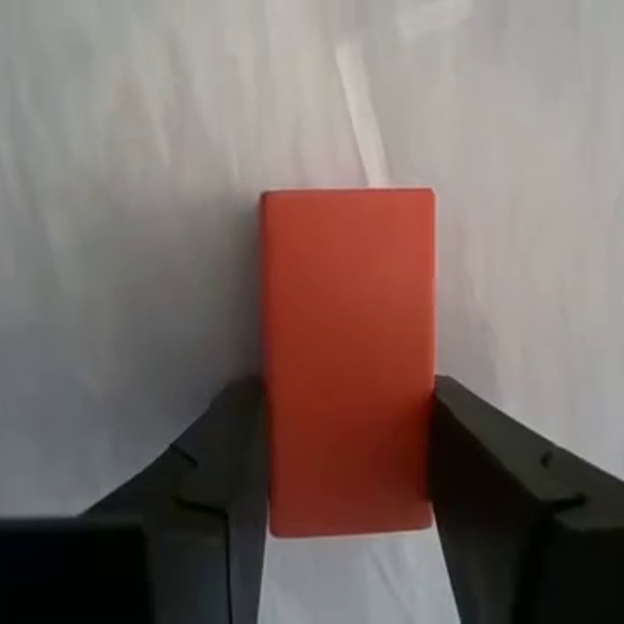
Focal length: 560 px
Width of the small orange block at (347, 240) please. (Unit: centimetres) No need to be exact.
Just about 3 centimetres.

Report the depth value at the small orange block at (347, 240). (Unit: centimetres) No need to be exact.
Depth: 9 centimetres.

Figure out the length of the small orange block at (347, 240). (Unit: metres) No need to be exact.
Approximately 0.06 metres.

